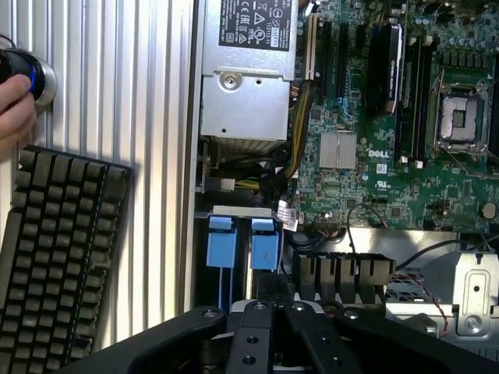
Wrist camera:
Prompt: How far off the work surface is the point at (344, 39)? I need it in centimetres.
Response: 1.5

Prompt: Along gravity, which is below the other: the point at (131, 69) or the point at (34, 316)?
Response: point at (131, 69)

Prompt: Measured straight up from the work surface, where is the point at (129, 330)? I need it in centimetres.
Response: 0.0

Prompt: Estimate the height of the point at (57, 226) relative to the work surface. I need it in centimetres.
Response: 3.6

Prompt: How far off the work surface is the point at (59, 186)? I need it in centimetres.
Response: 3.6

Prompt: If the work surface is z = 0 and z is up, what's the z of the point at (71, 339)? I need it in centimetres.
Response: 3.5

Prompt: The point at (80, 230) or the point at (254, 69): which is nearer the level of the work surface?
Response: point at (80, 230)

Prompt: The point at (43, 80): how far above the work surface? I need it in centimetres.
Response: 2.3

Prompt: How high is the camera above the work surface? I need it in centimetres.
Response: 39.1

